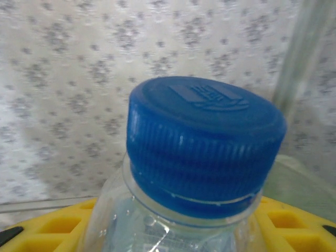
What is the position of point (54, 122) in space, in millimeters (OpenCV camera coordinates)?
(-247, -8, 439)

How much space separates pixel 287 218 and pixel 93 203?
71mm

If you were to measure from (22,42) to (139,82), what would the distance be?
0.680 ft

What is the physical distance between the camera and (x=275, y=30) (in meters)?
0.368

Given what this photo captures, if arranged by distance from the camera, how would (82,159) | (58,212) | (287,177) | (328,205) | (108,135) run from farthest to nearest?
(82,159) > (108,135) > (287,177) > (328,205) > (58,212)

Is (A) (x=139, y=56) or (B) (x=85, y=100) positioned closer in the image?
(A) (x=139, y=56)

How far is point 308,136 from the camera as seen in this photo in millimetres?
395

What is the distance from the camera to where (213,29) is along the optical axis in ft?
1.175

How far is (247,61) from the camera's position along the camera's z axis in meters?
0.400

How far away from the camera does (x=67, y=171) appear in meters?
0.530

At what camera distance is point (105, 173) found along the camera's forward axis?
547mm

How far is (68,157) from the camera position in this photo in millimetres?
502

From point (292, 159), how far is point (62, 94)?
41.9cm

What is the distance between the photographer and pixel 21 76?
0.375 m

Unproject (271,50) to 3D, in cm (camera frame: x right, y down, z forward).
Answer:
(19.7, -14.5, 39.0)

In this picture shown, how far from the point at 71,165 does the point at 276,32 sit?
0.539 meters

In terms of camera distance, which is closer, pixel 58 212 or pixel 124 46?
pixel 58 212
